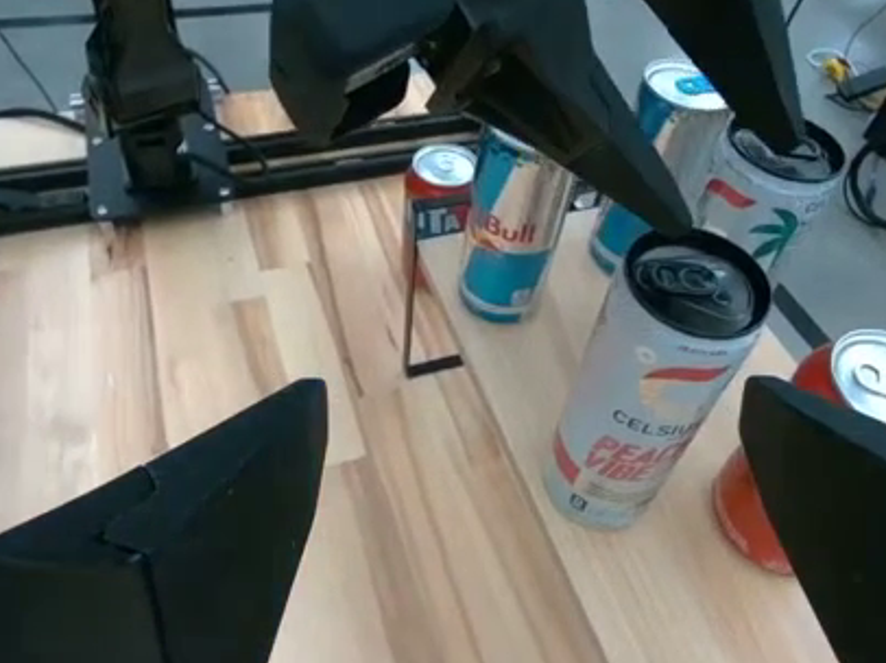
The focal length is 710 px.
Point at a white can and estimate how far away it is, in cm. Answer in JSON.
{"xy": [684, 312], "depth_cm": 24.4}
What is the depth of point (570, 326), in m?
0.434
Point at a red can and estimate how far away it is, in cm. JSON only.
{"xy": [871, 371], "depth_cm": 27.8}
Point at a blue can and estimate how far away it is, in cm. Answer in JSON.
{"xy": [518, 179], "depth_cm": 34.4}
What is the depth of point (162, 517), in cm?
6.3
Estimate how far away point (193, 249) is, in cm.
63.8
